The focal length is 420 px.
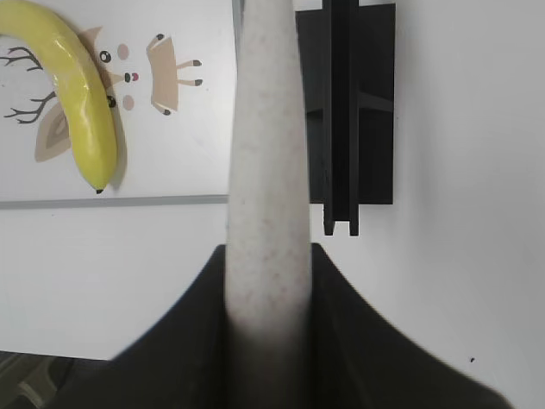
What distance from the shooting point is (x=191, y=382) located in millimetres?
62

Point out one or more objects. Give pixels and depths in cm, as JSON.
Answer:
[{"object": "black knife stand", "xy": [350, 110], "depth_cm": 22.8}, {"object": "cream handle", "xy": [266, 170], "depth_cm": 8.4}]

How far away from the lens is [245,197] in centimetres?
8.4

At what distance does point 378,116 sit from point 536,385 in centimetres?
26.5

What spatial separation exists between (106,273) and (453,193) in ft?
1.073

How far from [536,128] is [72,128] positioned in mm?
372

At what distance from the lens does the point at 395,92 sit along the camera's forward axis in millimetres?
339

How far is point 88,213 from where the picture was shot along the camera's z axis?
1.346 feet

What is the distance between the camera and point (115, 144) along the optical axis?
1.217 feet

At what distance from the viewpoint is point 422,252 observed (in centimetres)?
36.1

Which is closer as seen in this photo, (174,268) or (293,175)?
(293,175)

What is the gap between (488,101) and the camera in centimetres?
32.8

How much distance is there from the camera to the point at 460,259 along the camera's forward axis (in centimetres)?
35.6

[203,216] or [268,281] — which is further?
[203,216]

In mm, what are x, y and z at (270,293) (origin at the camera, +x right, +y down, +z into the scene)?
(0, 17, 83)

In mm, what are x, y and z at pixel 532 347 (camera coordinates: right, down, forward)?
(217, 119, 360)

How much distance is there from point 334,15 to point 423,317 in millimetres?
266

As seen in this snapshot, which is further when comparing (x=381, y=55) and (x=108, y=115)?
(x=108, y=115)
